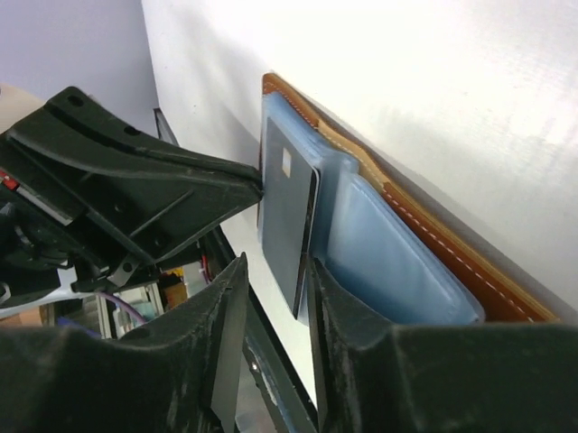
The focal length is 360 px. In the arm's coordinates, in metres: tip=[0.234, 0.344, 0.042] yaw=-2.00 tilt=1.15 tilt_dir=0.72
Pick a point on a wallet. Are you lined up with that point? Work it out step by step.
Wallet: at (504, 301)
Spot straight below the gripper: (335, 248)
Gap right in the image ~ 0.078 m
Gap up in the image ~ 0.030 m (measured parallel to the ground, though from here the point appears below the landing spot)
Image right, in the arm's axes = (cos(yaw), sin(yaw)) = (cos(-2.00), sin(-2.00)) = (-0.416, -0.909)
Image up, in the arm's axes = (-sin(yaw), cos(yaw)) = (0.909, -0.416)
Move = gap right * image right + gap up * image up = 0.078 * (-0.416, -0.909) + 0.030 * (0.909, -0.416) = (-0.005, -0.083) m
New position = tip + move = (0.234, 0.344) + (-0.005, -0.083) = (0.229, 0.261) m
Length of the move = sqrt((-0.005)**2 + (-0.083)**2) = 0.083 m
Lined up (within 0.02 m)? 0.083 >= 0.02, so no
